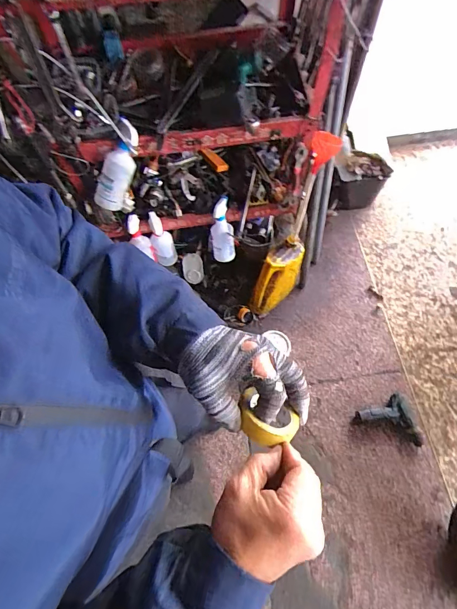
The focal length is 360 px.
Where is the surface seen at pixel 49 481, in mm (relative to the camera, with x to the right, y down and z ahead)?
(-99, 99, 202)

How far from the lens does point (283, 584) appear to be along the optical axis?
1.19 m

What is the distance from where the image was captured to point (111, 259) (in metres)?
0.37

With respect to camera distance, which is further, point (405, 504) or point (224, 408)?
point (405, 504)

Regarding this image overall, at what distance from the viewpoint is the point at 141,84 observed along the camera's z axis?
99.1cm

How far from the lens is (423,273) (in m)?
1.61

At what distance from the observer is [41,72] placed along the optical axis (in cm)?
69.3

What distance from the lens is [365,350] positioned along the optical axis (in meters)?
1.47

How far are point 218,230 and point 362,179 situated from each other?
802 mm

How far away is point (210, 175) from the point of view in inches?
48.08

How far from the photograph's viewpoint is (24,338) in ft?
0.70

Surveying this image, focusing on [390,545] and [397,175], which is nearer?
[390,545]

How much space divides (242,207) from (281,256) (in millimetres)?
216

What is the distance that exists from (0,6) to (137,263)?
1.938 ft

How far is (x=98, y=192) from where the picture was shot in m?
0.93

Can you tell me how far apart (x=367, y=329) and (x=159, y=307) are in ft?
4.33

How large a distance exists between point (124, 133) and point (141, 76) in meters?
0.27

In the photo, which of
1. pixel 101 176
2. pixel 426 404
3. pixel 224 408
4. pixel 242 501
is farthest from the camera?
pixel 426 404

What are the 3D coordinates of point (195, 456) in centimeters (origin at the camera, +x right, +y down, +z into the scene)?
(-11.8, 55.3, 132.3)

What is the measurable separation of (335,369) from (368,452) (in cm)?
31.3

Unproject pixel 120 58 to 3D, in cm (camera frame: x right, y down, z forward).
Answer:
(-29.1, -66.4, 98.3)

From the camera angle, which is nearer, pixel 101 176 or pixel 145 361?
pixel 145 361

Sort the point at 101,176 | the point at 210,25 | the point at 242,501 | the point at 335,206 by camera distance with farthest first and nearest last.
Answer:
the point at 335,206 → the point at 210,25 → the point at 101,176 → the point at 242,501
